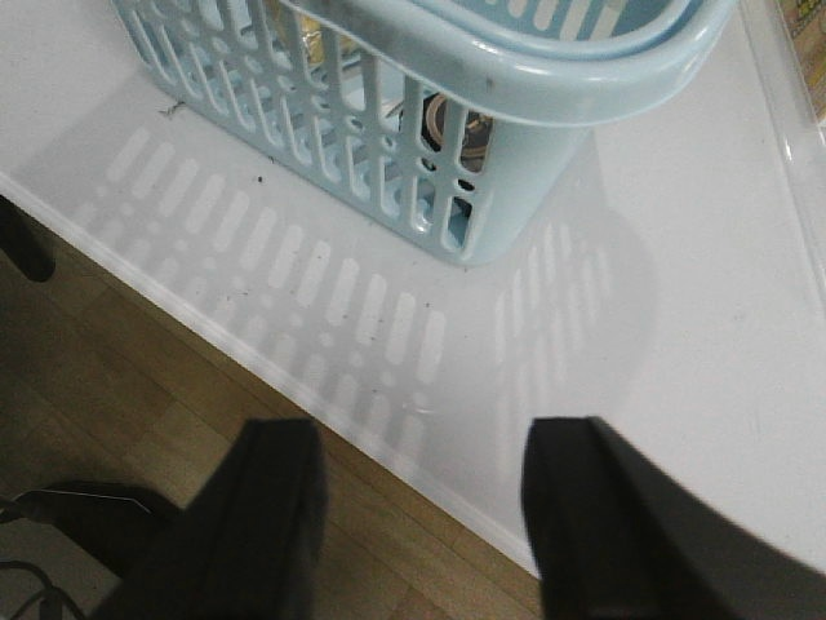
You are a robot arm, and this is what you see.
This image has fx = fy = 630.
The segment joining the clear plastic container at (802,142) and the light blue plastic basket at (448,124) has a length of 30.9 cm.
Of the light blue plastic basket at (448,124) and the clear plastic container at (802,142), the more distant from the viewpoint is the clear plastic container.
